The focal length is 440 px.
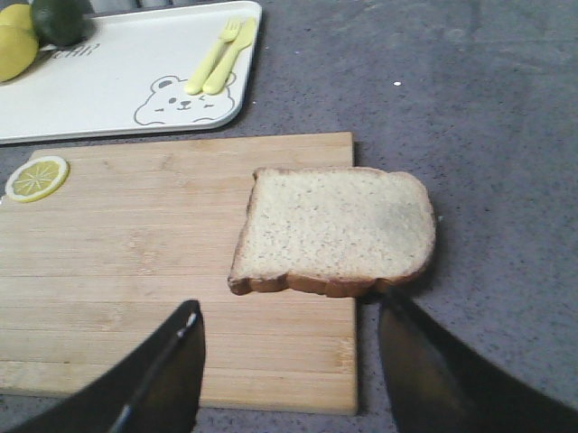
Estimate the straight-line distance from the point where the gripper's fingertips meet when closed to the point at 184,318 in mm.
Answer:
32

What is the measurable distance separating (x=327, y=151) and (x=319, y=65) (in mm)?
165

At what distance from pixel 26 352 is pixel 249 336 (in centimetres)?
15.8

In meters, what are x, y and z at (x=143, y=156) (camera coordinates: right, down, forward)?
(-0.138, -0.048, 0.430)

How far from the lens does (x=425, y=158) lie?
0.39 metres

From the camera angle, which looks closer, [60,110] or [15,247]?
[15,247]

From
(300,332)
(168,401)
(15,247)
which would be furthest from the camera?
(15,247)

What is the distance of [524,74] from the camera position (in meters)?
0.44

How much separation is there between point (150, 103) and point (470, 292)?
1.293 ft

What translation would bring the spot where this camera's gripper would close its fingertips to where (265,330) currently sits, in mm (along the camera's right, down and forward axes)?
(-16, 50, 178)

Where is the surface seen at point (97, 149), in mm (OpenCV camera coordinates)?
(-189, -57, 448)

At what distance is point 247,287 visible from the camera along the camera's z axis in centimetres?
30.9

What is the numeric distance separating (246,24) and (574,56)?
0.38m

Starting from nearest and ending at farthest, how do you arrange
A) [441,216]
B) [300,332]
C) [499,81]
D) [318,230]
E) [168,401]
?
[168,401], [300,332], [318,230], [441,216], [499,81]

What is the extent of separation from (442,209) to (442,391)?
0.30 meters

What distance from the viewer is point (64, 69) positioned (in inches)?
23.38

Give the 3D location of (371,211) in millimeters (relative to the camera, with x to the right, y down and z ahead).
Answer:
(62, 4, 322)

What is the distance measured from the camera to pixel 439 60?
479 millimetres

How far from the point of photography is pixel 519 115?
1.329 ft

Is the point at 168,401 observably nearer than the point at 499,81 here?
Yes

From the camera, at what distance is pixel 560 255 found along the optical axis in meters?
0.31

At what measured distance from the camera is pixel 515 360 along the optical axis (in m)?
0.27

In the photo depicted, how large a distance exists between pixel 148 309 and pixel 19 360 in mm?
92

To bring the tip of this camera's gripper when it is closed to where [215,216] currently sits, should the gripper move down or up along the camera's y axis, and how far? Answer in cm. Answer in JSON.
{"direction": "up", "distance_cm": 2.3}

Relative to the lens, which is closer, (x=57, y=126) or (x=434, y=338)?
(x=434, y=338)

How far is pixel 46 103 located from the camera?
1.791 feet

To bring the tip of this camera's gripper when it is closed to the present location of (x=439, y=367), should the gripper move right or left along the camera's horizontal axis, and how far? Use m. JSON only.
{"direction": "right", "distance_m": 0.023}
